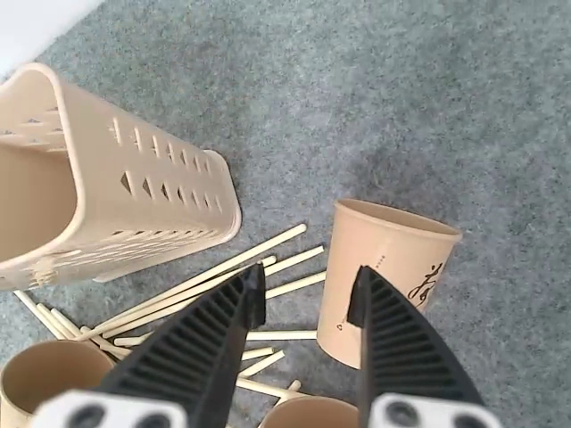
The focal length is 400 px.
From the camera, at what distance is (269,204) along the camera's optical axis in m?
0.302

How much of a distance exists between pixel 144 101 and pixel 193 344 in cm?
31.1

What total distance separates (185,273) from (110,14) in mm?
251

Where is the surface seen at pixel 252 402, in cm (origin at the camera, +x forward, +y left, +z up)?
(29.6, 3.0, -13.8)

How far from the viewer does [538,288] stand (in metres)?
0.246

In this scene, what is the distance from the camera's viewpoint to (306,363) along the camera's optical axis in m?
0.286

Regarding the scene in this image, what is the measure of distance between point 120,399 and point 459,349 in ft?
0.765

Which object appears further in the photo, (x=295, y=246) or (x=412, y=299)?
(x=295, y=246)

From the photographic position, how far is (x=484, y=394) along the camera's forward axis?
25.2 centimetres

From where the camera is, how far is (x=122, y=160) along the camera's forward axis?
195 mm

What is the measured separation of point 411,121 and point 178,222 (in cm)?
16.8

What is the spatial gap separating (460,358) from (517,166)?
4.97 inches

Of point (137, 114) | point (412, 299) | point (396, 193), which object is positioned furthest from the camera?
point (137, 114)

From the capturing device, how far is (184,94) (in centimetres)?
34.1

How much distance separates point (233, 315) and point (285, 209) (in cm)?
19.1

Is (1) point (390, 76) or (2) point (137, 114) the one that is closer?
(1) point (390, 76)

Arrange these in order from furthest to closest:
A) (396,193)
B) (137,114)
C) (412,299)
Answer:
(137,114), (396,193), (412,299)

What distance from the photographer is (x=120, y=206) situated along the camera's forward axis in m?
0.185

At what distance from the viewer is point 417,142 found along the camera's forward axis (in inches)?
10.76

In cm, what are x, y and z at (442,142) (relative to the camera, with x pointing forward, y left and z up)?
(26.8, -9.9, 4.8)

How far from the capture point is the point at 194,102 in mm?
336

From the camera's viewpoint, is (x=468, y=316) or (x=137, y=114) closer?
(x=468, y=316)

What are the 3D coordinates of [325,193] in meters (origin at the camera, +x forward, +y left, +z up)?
(0.289, -0.023, 0.016)
